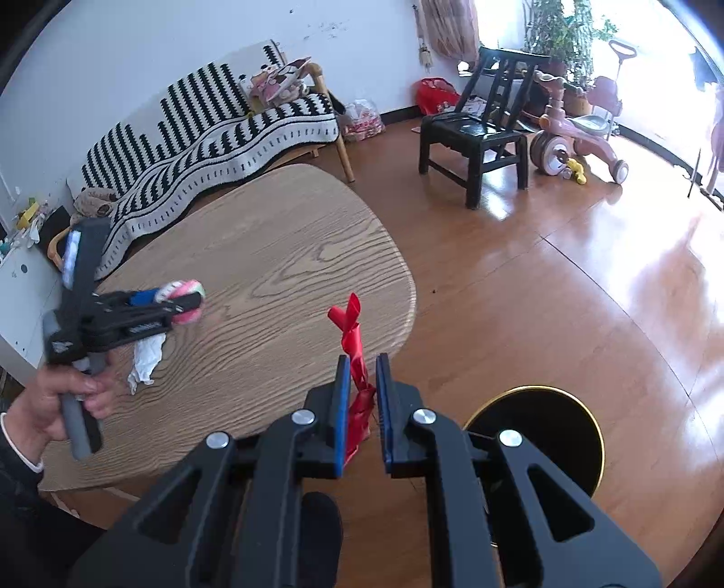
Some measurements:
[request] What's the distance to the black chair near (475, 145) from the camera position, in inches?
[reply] 33.0 inches
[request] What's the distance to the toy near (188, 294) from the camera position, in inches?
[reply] 9.8 inches
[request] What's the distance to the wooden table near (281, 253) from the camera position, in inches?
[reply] 13.5 inches
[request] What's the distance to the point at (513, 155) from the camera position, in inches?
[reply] 36.4 inches
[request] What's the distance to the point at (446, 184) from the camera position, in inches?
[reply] 45.6 inches
